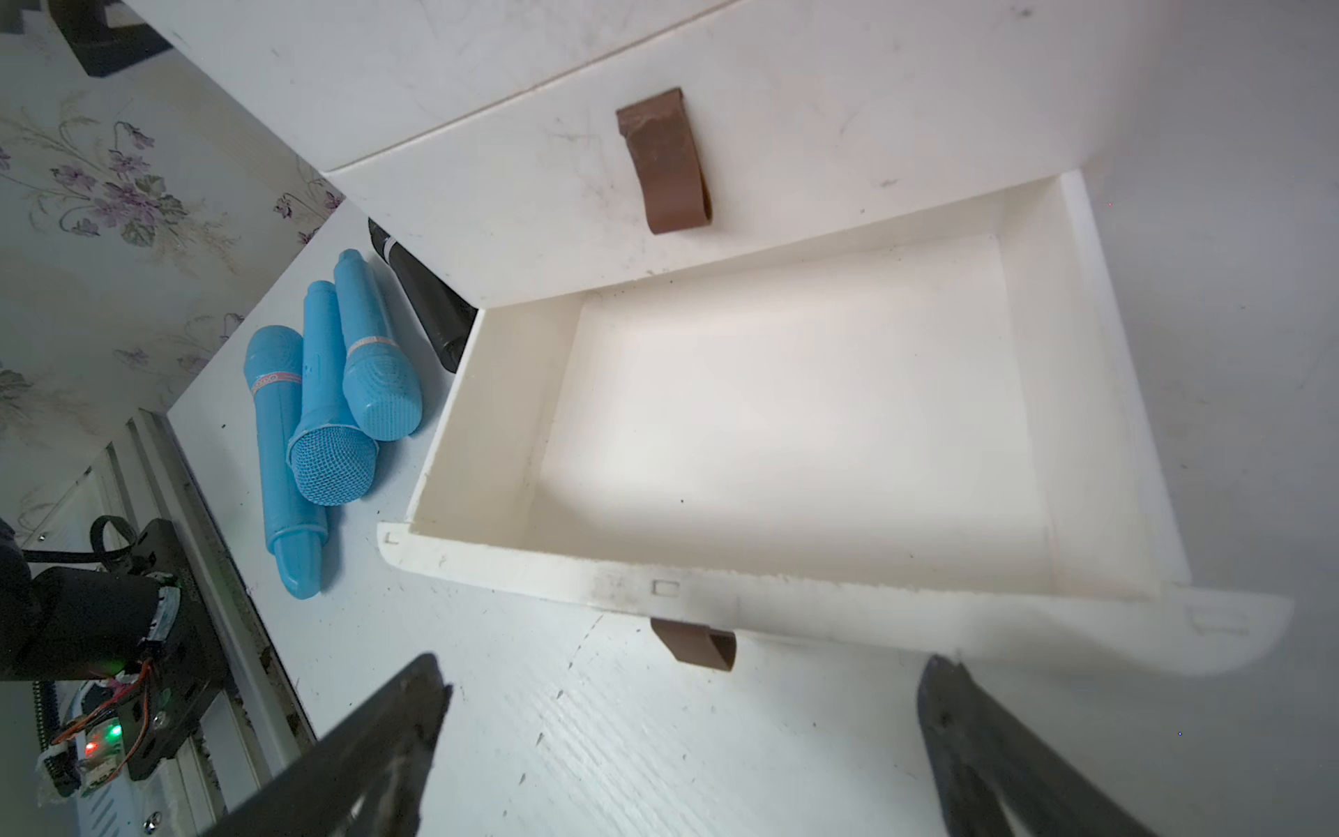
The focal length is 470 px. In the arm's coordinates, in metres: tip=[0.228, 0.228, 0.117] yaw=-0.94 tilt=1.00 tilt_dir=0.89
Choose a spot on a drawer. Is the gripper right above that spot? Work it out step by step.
Drawer: pixel (867, 111)
Going straight down, the gripper lands at: (779, 685)
Error right in the image ≈ 0.060 m
Error up in the image ≈ 0.135 m
Image right, in the arm's axes = (cos(yaw), sin(yaw)) = (cos(-0.94), sin(-0.94)) = (0.590, -0.808)
Image up, in the arm's axes = (-sin(yaw), cos(yaw)) = (0.808, 0.590)
Move = error right · image right + error up · image up = 0.060 · (0.590, -0.808) + 0.135 · (0.808, 0.590) = (0.144, 0.031) m
Goal = tip + move = (0.228, 0.228) + (0.144, 0.031) = (0.372, 0.259) m
Distance to move = √(0.144² + 0.031²) = 0.147 m
Lined up (within 0.02 m)? 0.147 ≥ 0.02, so no
